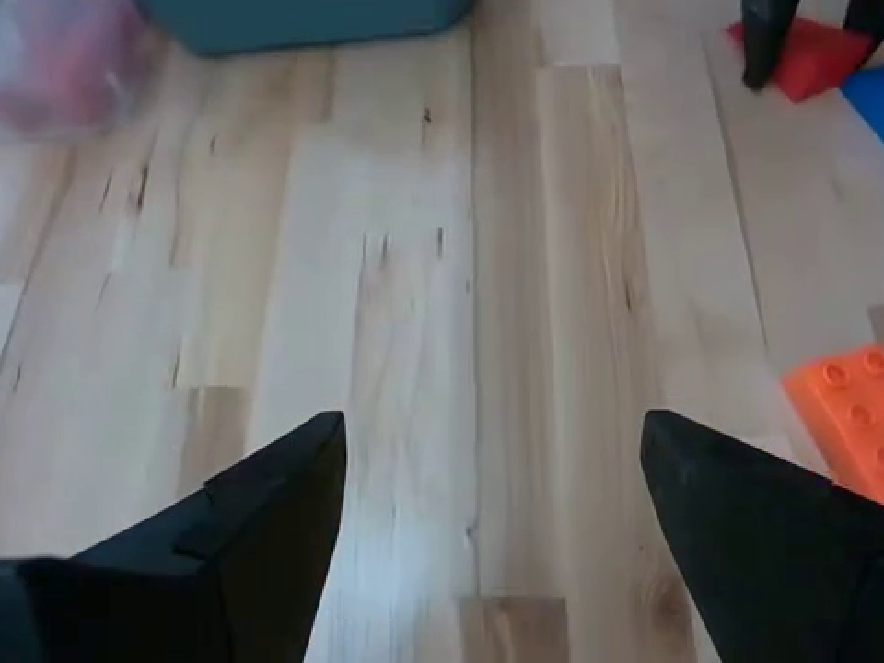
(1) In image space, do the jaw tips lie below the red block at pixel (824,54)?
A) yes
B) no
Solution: A)
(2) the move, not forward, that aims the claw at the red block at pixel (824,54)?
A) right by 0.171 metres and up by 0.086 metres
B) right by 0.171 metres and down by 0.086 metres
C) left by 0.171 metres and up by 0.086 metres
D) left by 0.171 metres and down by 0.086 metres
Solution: A)
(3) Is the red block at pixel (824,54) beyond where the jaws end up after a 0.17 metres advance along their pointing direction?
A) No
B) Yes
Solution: B)
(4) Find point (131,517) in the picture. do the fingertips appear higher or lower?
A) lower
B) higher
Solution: B)
